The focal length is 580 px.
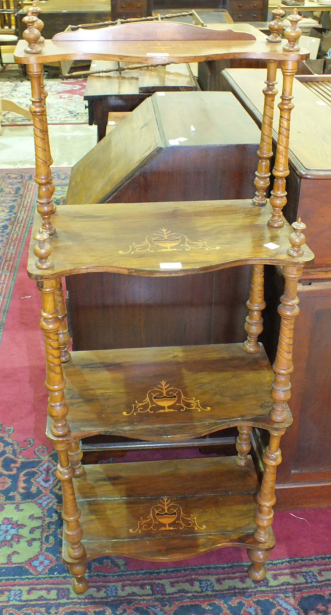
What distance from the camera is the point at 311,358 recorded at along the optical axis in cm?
181

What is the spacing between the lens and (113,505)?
1.87m

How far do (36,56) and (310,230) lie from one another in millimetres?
837

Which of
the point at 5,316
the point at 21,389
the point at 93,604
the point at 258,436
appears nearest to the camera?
the point at 93,604

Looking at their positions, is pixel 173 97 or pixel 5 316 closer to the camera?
pixel 173 97

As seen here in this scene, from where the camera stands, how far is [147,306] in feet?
6.87

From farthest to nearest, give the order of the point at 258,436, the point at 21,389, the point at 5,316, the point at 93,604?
the point at 5,316
the point at 21,389
the point at 258,436
the point at 93,604

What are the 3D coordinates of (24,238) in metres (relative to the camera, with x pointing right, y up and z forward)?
(-0.95, 0.47, 3.88)

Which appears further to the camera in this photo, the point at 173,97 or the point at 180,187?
the point at 173,97

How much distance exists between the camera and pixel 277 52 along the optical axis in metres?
1.34

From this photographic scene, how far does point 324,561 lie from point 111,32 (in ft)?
5.65

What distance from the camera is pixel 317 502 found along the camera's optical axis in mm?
2077

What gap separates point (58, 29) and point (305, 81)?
6480mm

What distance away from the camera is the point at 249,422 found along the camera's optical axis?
1.61 m

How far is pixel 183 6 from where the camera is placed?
725 cm

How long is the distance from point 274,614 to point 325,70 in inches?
182

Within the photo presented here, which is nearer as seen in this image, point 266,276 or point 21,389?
point 266,276

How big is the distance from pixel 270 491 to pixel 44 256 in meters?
1.00

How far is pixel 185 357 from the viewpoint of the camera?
5.97 ft

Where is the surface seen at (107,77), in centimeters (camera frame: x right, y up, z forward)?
(-43, 172, 431)

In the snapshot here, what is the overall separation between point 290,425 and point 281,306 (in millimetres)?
511

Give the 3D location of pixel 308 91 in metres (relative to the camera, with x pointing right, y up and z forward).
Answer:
(0.55, 0.83, 2.21)

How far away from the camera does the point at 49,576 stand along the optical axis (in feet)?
6.08
